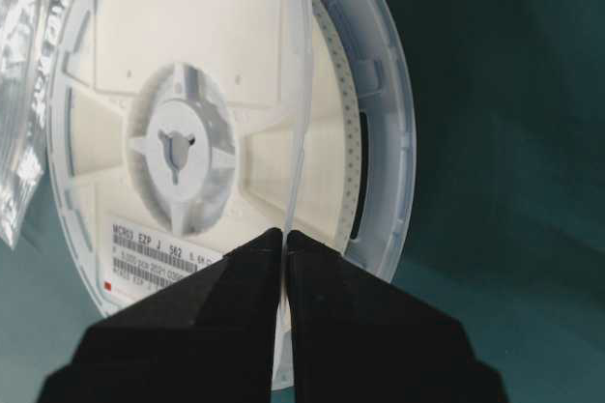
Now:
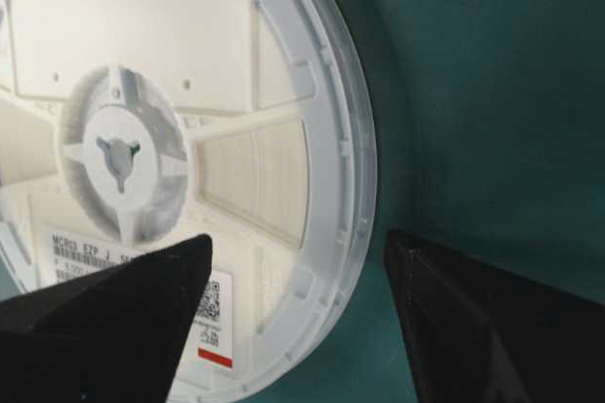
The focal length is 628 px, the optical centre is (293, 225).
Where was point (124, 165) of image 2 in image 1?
[179, 158]
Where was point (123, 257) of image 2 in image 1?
[172, 247]
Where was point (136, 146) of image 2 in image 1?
[192, 139]
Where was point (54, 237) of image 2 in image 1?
[114, 226]
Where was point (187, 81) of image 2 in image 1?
[238, 77]
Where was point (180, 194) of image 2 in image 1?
[226, 187]
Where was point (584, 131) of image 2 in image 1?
out of view
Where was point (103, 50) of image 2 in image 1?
[171, 49]
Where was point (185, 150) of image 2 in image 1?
[234, 143]
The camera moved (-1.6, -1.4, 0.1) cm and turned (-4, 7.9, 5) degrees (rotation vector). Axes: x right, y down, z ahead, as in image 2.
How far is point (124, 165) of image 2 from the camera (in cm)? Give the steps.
Same point in image 1: (179, 158)
Lens distortion: small
Without the rotation = (179, 158) rotated by (4, -7.9, -5) degrees = (77, 125)
Shift in x = 77 - 124 = -47 px
Pixels from centre = 77 - 293 = -216 px
Depth = (focal length · move right - pixels from centre · move ahead) / shift = (628 · (-1.6) - (-216) · 0.1) / (-47) = (-1004.8 - (-21.6)) / (-47) = -983.2 / (-47) = 20.9 cm
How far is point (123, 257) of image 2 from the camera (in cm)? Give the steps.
Same point in image 1: (172, 247)
Lens distortion: small
Without the rotation = (172, 247) rotated by (4, -7.9, -5) degrees = (80, 218)
Shift in x = 80 - 123 = -43 px
Pixels from centre = 80 - 293 = -213 px
Depth = (focal length · move right - pixels from centre · move ahead) / shift = (628 · (-1.6) - (-213) · 0.1) / (-43) = (-1004.8 - (-21.3)) / (-43) = -983.5 / (-43) = 22.9 cm
